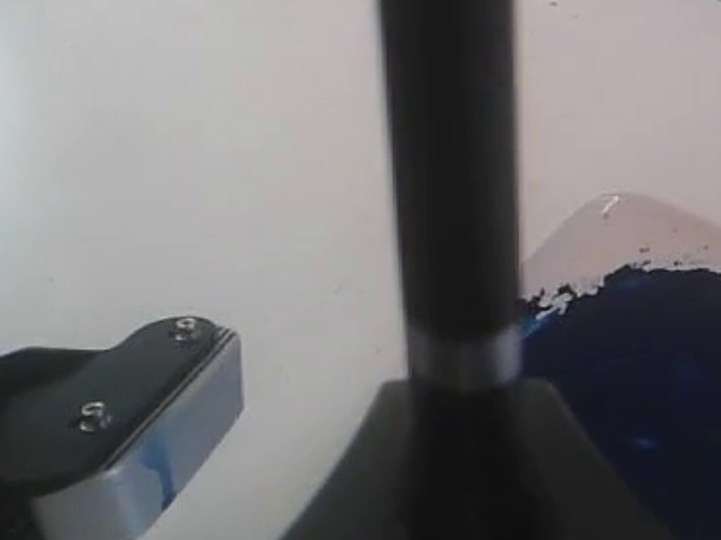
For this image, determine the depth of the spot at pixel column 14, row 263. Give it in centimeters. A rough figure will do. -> ~51 cm
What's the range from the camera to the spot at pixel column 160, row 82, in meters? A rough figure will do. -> ~0.61 m
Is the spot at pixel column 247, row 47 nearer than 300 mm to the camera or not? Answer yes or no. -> no
